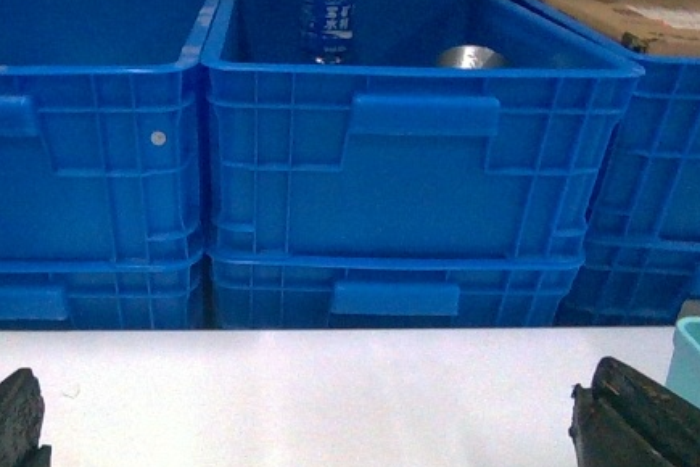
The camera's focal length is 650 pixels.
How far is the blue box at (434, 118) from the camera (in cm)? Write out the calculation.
Actual span ≈ 29.5 cm
Endpoints: (210, 116), (616, 120)
Apparent span = √((616 - 210)² + (120 - 116)²) = 406 px
Distance from the camera = focal length × actual span / apparent span = 650 × 29.5 / 406 = 47.2 cm
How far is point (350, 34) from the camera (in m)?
0.752
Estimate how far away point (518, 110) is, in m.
0.459
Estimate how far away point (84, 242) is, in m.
0.498
